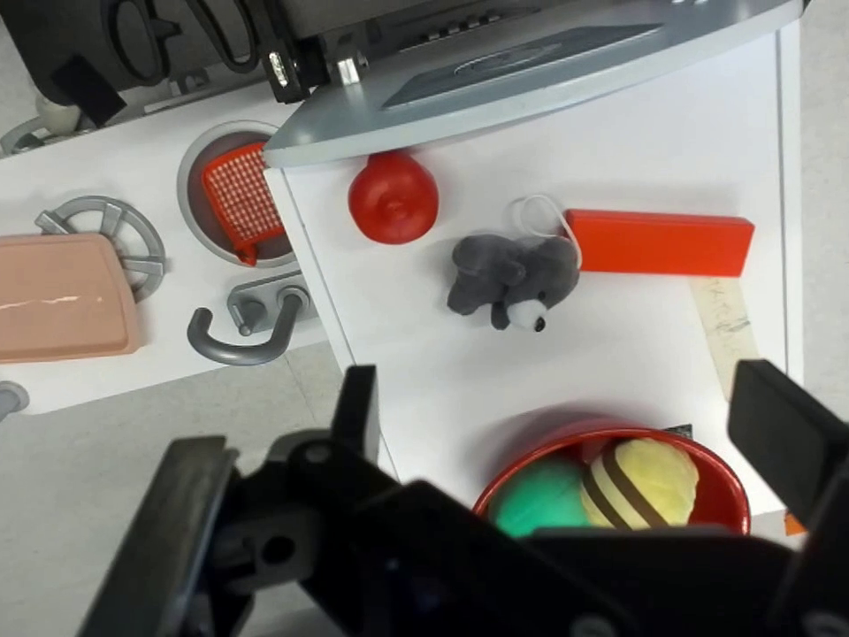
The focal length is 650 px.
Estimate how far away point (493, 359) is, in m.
0.368
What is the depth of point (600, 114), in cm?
30.9
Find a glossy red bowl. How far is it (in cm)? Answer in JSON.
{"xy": [718, 495], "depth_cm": 36.3}
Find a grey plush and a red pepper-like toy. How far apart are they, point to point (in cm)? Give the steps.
Grey plush: at (512, 273), depth ≈ 30.3 cm
Red pepper-like toy: at (395, 199), depth ≈ 27.9 cm
Difference in the image plane ≈ 6.1 cm
Depth difference = 30.3 − 27.9 = 2.4 cm
Distance = √(difference in the image plane² + depth difference²) = √(6.1² + 2.4²) = 6.6 cm
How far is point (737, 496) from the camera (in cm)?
35.4
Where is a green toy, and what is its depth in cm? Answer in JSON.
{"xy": [539, 497], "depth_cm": 35.1}
